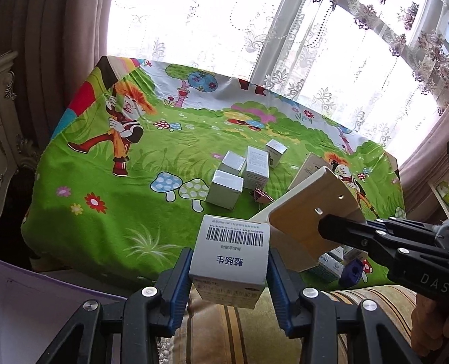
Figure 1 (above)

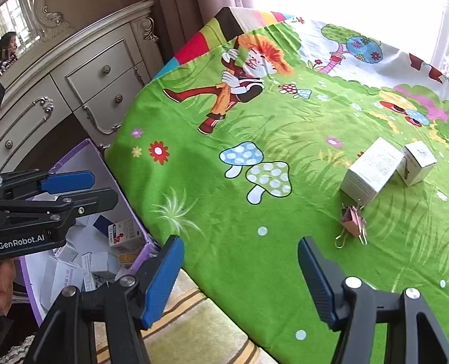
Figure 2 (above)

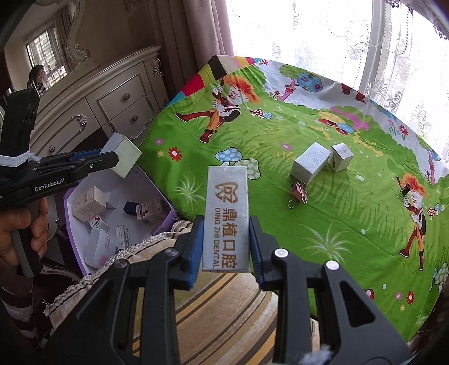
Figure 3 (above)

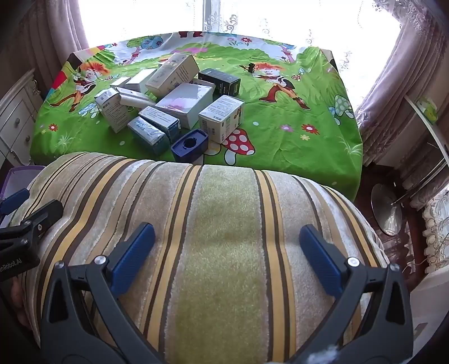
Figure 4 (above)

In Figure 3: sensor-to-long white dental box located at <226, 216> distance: 11.3 cm
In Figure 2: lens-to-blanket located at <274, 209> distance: 22.7 cm
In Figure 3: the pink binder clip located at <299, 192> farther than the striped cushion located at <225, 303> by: 11.7 cm
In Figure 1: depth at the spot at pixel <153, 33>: 54.2 cm
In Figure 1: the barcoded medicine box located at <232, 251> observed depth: 10.2 cm
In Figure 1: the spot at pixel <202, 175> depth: 35.1 cm
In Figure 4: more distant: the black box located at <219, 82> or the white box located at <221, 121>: the black box
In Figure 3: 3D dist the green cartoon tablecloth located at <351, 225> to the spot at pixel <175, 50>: 79.8 cm
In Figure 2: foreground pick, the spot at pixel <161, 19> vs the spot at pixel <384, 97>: the spot at pixel <384, 97>
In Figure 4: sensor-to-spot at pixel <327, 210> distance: 12.2 cm
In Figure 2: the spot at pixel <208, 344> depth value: 12.8 cm
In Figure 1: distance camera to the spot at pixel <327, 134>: 66.4 cm
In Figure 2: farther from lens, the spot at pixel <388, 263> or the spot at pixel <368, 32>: the spot at pixel <368, 32>
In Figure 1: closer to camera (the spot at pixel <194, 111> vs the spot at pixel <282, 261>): the spot at pixel <282, 261>
